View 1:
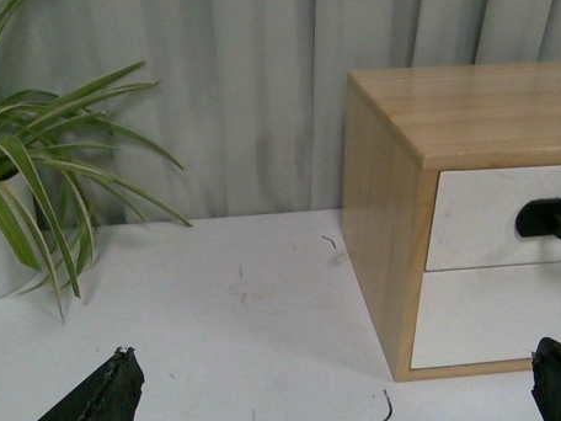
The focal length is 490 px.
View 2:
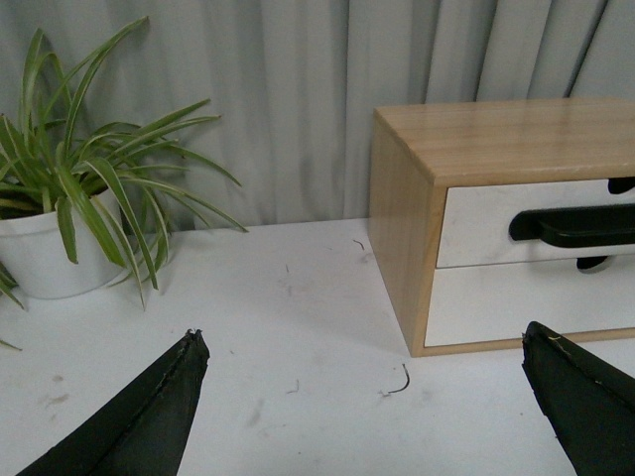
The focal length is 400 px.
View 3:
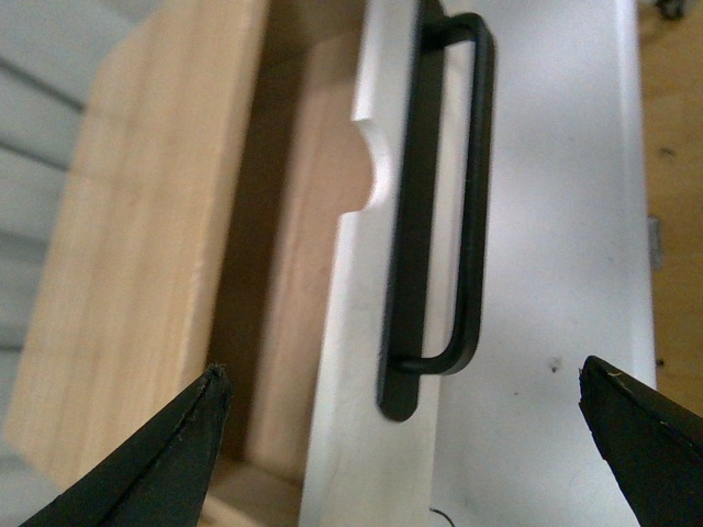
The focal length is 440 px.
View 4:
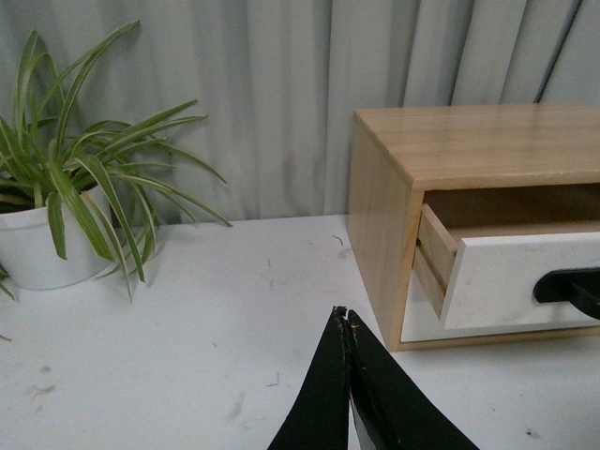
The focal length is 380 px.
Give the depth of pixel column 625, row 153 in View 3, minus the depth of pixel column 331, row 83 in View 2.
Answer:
-25.5 cm
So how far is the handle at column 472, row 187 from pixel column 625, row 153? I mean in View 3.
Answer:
19.1 cm
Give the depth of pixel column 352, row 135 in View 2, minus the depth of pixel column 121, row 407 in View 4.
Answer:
22.6 cm
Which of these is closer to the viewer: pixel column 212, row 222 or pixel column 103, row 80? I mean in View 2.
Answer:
Pixel column 103, row 80
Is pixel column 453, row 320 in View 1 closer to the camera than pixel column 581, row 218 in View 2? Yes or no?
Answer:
No
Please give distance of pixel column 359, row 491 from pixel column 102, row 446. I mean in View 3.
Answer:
15.6 cm
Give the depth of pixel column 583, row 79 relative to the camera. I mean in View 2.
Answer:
57.2 cm
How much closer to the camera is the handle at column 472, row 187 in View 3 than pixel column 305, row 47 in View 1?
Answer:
39.3 cm
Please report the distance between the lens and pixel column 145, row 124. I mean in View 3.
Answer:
30.1 cm
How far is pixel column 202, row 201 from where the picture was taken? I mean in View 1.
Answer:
66.1 cm
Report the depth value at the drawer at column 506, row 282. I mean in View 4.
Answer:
26.4 cm
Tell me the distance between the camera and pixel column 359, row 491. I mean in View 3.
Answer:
16.3 cm
